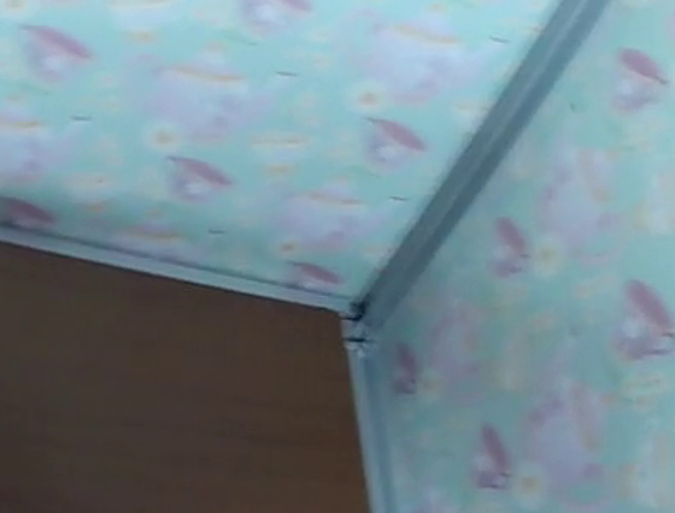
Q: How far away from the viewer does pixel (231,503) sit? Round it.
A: Roughly 58 cm from the viewpoint.
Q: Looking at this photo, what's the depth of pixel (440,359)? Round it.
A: It's 70 cm away.
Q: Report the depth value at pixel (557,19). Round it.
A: Its depth is about 59 cm.
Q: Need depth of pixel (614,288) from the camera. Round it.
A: 52 cm from the camera.
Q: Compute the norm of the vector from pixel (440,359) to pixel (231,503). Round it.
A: Around 25 cm.
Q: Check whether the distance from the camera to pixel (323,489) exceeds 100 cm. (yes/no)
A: no
